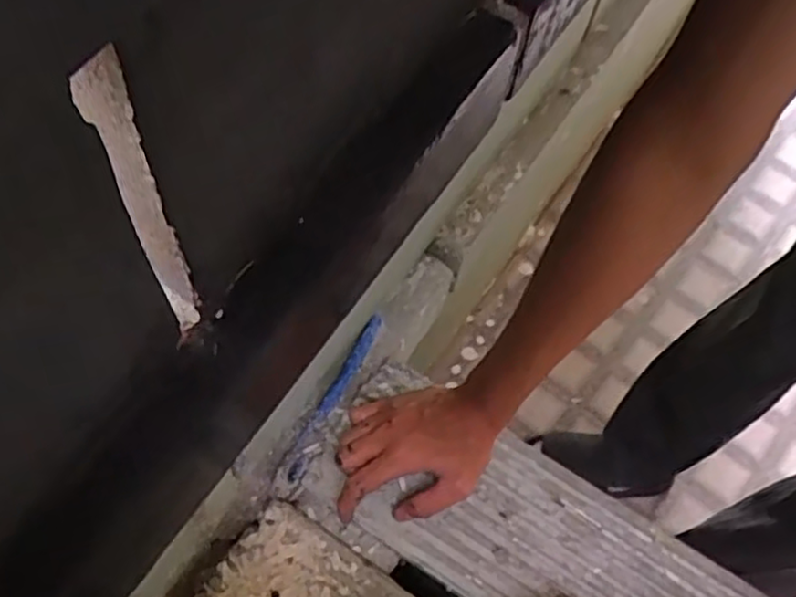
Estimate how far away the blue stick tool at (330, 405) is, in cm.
64.3
